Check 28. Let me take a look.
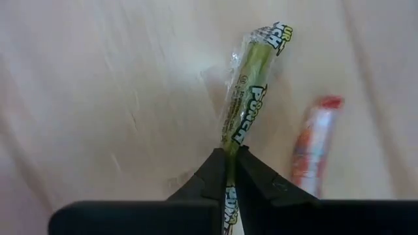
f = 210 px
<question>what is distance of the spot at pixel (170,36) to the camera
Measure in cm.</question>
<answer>11.3 centimeters</answer>
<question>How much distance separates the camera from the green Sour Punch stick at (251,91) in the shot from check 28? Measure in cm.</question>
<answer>10.2 centimeters</answer>
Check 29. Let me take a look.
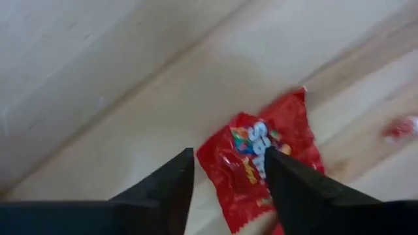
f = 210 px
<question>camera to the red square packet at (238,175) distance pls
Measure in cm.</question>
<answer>12.2 centimeters</answer>
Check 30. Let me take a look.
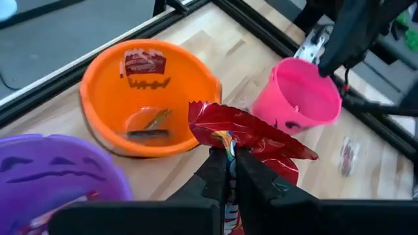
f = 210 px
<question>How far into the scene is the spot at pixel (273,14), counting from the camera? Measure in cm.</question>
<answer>66.5 centimeters</answer>
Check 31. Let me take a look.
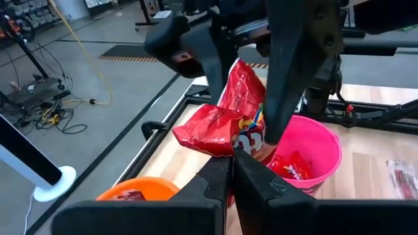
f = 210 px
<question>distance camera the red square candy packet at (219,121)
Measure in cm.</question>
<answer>10.1 centimeters</answer>
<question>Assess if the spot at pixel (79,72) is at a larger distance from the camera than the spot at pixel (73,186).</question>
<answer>yes</answer>
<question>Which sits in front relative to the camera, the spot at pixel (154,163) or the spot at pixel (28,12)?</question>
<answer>the spot at pixel (154,163)</answer>
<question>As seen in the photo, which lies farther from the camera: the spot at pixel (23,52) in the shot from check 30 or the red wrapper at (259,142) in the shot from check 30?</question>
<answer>the spot at pixel (23,52) in the shot from check 30</answer>
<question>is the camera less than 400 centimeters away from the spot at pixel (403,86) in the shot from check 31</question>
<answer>yes</answer>
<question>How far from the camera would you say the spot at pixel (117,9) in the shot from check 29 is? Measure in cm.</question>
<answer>10.8 centimeters</answer>
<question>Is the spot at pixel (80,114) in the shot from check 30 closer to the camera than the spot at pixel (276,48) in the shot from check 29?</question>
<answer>no</answer>
